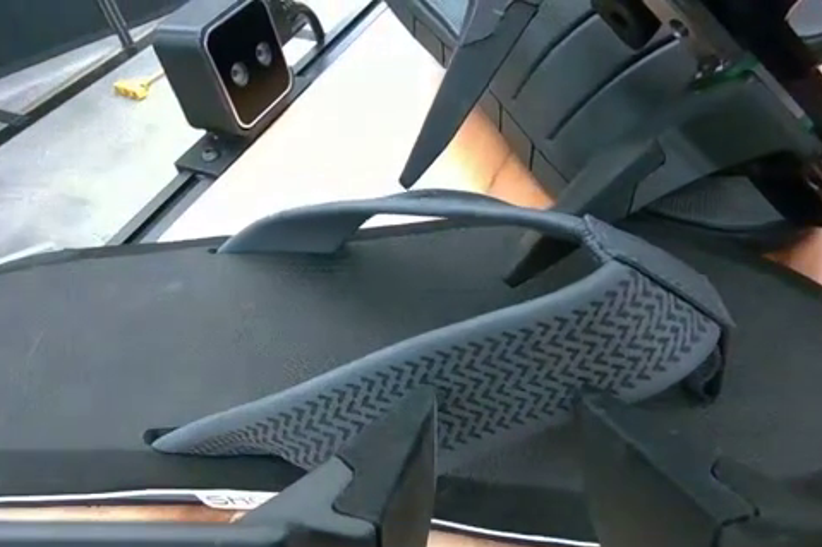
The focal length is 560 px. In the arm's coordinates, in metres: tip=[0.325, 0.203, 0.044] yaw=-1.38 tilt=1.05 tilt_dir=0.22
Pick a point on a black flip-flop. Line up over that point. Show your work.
Black flip-flop: pixel (412, 371)
Spot straight below the gripper: (500, 451)
Offset right in the image ≈ -0.018 m
Offset up in the image ≈ 0.011 m
Image right, in the arm's axes = (cos(yaw), sin(yaw)) = (cos(-1.38), sin(-1.38)) = (0.190, -0.982)
Image up, in the arm's axes = (-sin(yaw), cos(yaw)) = (0.982, 0.190)
Move = offset right · image right + offset up · image up = -0.018 · (0.190, -0.982) + 0.011 · (0.982, 0.190) = (0.007, 0.020) m
Target = tip + move = (0.325, 0.203) + (0.007, 0.020) = (0.332, 0.223) m
Length of the move = √(0.007² + 0.020²) = 0.021 m
Lined up to begin with (within 0.02 m)? 0.021 ≥ 0.02, so no
